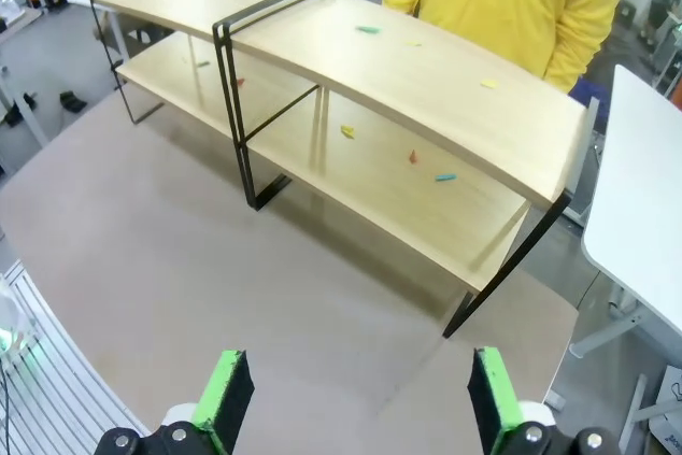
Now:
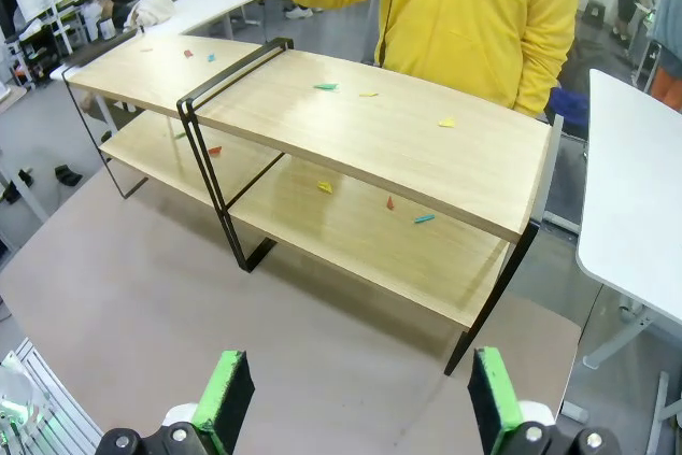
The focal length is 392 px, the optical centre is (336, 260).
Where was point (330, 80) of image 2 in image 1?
[372, 24]
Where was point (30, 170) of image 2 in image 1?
[34, 94]
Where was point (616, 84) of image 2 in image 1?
[640, 84]
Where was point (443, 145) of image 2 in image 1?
[483, 104]
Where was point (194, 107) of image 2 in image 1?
[230, 31]
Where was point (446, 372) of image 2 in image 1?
[445, 334]
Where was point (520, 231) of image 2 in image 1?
[552, 200]
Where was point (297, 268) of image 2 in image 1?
[305, 212]
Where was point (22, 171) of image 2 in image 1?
[26, 95]
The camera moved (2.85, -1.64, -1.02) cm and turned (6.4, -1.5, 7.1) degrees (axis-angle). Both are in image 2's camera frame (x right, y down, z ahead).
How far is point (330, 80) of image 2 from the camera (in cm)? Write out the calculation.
In image 1: (372, 24)
Lens distortion: too large to triangulate
Depth by eye ~ 44.8 cm
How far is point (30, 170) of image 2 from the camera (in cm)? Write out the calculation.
In image 1: (34, 94)
Lens distortion: too large to triangulate
Depth by eye ~ 218.3 cm
